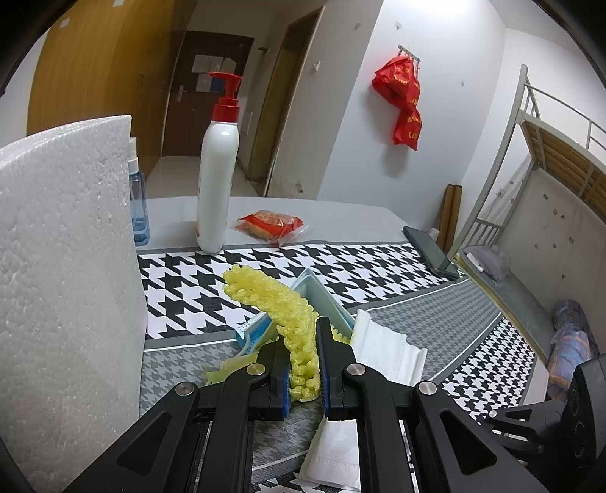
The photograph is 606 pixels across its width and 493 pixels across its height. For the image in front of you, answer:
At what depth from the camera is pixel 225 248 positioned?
275mm

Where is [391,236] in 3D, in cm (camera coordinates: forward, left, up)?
(44.6, -17.4, 5.6)

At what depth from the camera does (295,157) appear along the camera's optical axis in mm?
1597

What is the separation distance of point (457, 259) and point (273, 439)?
4.939ft

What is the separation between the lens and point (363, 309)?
9.97 inches

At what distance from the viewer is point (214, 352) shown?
166mm

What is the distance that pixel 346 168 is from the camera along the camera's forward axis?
1.316m

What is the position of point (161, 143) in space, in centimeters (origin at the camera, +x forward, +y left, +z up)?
(261.0, 211.3, 177.5)

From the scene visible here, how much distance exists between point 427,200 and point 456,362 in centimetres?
197.8

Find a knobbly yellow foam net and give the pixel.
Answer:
(284, 303)

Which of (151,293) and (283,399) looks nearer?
(283,399)

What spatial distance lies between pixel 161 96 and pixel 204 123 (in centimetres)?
97.1

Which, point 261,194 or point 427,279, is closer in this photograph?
point 427,279

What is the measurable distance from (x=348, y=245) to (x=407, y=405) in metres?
0.311

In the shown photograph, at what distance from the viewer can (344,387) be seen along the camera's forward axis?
7.3cm

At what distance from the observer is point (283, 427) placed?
13.3cm

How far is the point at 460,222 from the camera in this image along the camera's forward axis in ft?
6.564

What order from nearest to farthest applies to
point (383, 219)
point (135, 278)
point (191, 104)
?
point (135, 278) → point (383, 219) → point (191, 104)
